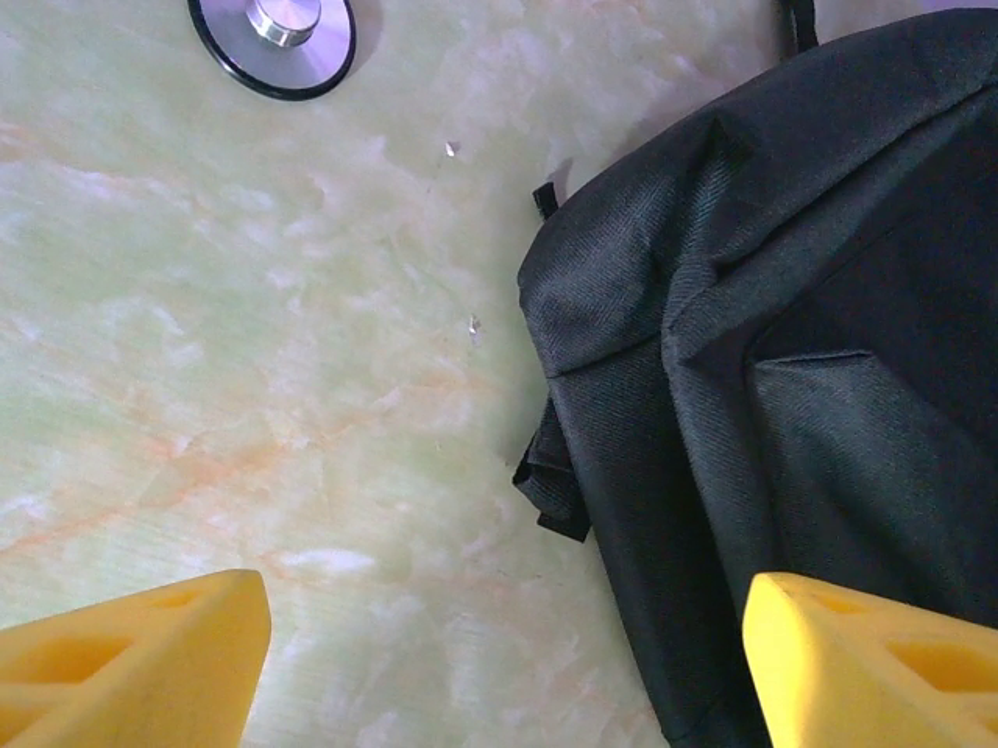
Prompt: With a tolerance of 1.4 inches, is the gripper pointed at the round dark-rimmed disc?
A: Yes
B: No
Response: B

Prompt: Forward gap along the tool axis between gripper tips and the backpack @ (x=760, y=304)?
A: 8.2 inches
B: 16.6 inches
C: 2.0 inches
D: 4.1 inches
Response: D

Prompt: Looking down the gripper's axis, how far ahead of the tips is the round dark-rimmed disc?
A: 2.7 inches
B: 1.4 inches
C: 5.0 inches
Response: C

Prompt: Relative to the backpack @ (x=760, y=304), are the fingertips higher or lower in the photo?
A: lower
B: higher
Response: A

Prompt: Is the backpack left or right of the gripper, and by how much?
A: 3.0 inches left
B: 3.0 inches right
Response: B

